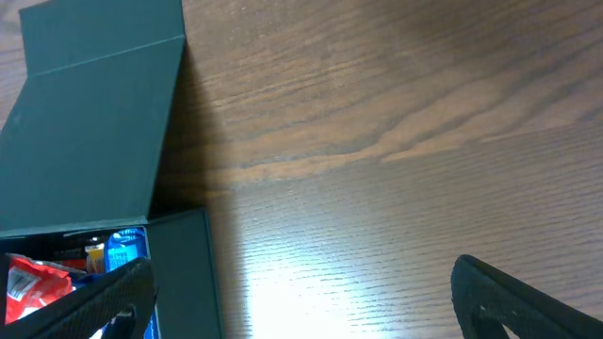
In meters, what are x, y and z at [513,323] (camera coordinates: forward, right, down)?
(0.069, 0.049, 0.035)

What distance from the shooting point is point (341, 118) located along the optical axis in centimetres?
26.1

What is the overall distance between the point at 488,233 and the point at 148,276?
243 millimetres

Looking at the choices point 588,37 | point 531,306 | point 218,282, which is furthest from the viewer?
point 218,282

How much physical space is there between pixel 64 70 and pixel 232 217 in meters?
0.25

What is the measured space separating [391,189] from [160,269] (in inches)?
7.50

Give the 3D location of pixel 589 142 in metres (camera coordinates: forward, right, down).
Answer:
(0.220, 0.211, -0.018)

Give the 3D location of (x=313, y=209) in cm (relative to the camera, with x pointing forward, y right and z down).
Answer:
(26.9, 1.3, 3.6)

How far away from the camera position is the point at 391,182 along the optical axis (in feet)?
0.83

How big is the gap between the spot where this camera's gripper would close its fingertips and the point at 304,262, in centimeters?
18.5

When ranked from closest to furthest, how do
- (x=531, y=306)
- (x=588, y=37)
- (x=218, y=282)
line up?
(x=531, y=306) → (x=588, y=37) → (x=218, y=282)

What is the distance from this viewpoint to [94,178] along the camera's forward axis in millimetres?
245

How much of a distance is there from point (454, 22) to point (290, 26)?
0.13m

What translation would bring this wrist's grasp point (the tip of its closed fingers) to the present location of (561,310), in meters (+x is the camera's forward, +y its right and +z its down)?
(-0.033, 0.053, -0.006)

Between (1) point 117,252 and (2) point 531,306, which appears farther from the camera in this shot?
(1) point 117,252

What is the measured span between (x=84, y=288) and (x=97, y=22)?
346 mm

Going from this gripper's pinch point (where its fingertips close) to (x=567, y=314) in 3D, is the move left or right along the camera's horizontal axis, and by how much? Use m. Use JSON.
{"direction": "right", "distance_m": 0.054}

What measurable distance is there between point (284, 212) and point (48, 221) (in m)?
0.19

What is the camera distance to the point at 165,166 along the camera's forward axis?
304 mm

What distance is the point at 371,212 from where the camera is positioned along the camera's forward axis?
25.8 centimetres

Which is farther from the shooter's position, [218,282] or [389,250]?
[218,282]

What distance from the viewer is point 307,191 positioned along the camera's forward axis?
270mm

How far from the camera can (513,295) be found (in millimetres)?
69

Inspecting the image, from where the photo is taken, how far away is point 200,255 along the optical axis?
0.898ft

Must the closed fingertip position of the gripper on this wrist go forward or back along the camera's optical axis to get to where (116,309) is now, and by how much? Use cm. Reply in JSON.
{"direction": "back", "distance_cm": 1.9}

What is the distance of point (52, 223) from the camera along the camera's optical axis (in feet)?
0.78
